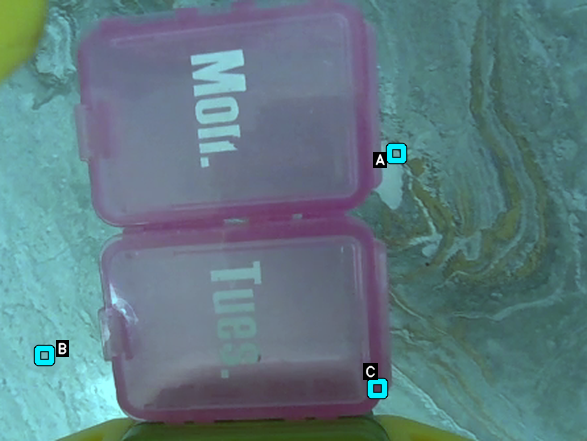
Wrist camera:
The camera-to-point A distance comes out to 16.7 cm.
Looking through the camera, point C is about 7.0 cm away.
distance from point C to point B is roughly 16.0 cm
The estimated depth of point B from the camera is 18.6 cm.
